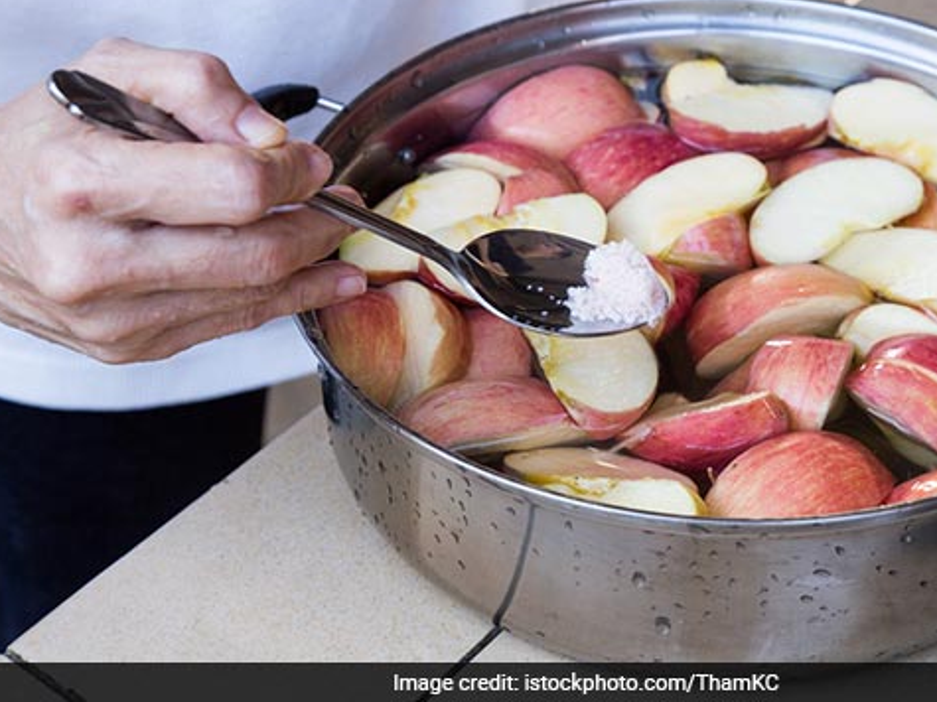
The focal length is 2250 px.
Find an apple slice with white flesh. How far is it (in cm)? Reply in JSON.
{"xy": [608, 480], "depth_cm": 64.6}
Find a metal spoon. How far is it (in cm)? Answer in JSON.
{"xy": [478, 267], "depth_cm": 68.3}
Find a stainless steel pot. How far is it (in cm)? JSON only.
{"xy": [742, 562], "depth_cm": 61.0}
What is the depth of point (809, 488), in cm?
64.3
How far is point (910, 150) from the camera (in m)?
0.778
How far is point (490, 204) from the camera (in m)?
0.749
